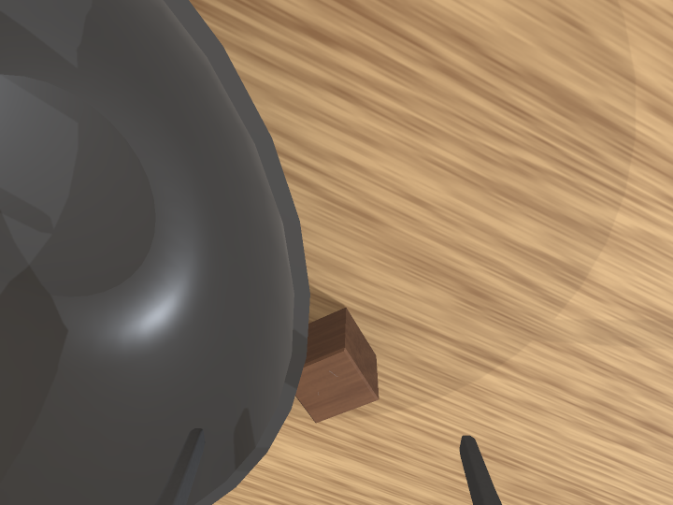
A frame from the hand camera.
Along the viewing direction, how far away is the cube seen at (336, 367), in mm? 137 millimeters
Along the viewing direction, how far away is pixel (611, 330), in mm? 155 millimeters
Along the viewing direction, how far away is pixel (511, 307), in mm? 152 millimeters
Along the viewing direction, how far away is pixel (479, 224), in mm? 140 millimeters
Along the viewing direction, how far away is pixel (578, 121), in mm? 125 millimeters
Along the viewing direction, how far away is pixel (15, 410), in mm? 148 millimeters
